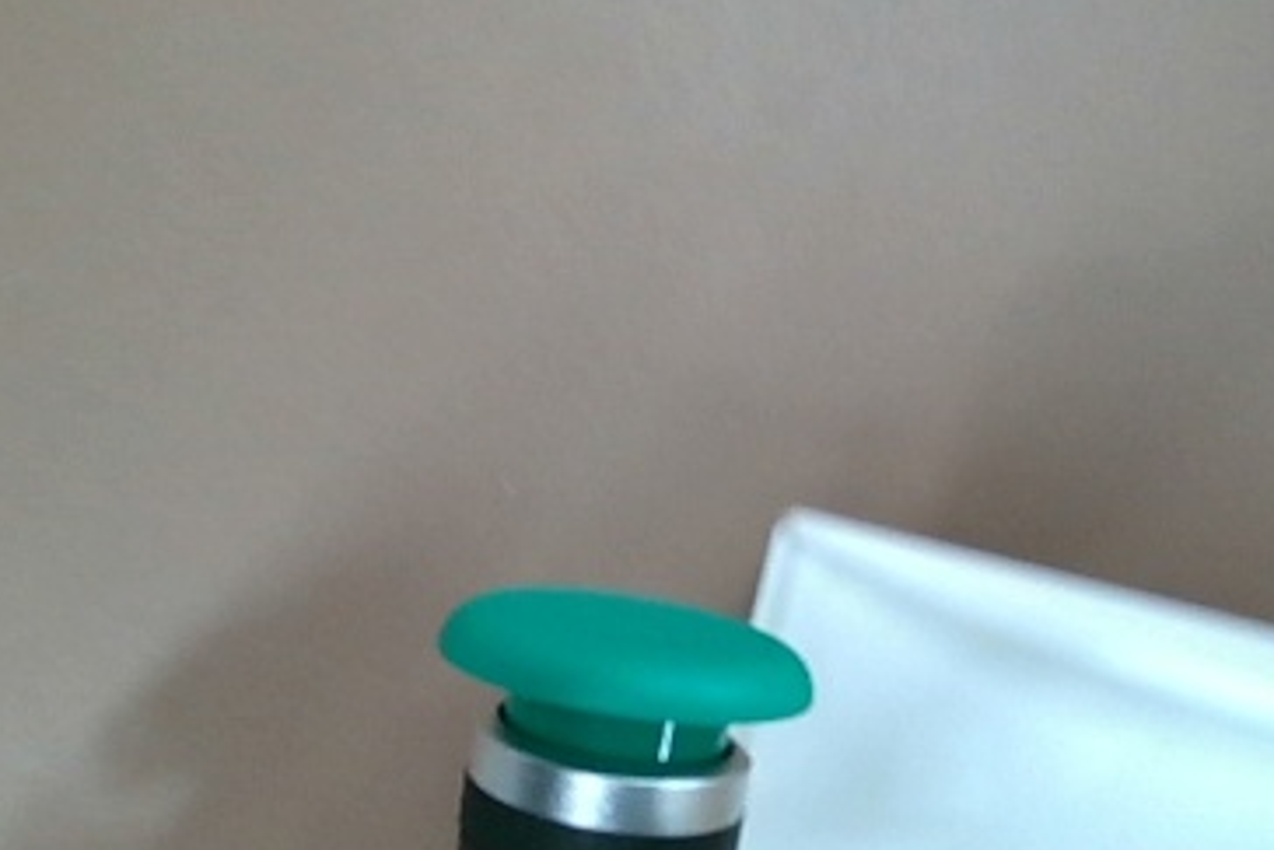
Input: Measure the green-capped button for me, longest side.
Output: approximately 3.8 centimeters
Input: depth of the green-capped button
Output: approximately 13.3 centimeters
